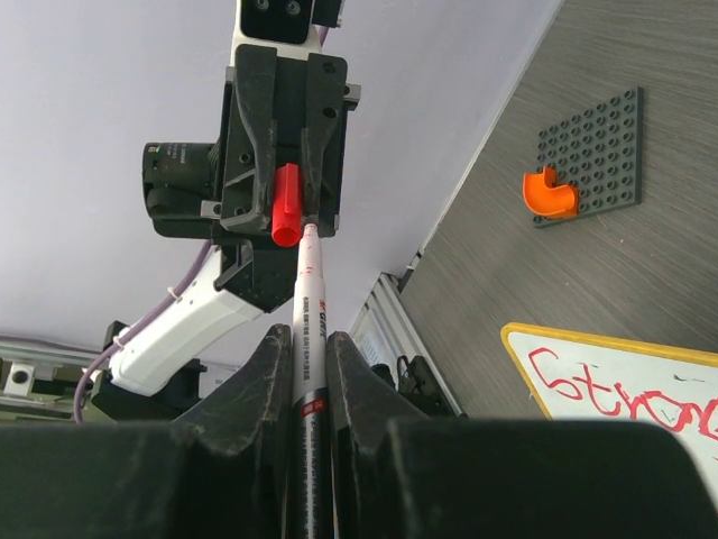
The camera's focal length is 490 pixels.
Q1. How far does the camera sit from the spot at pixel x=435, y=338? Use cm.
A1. about 74.4 cm

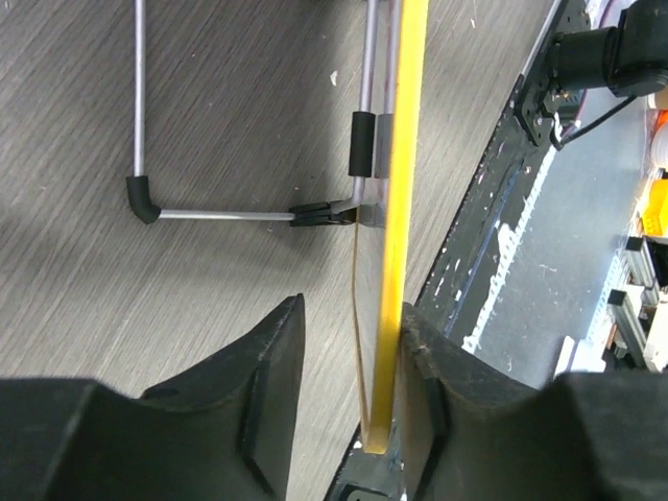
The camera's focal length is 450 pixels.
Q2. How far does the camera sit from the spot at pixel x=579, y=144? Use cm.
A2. about 61.3 cm

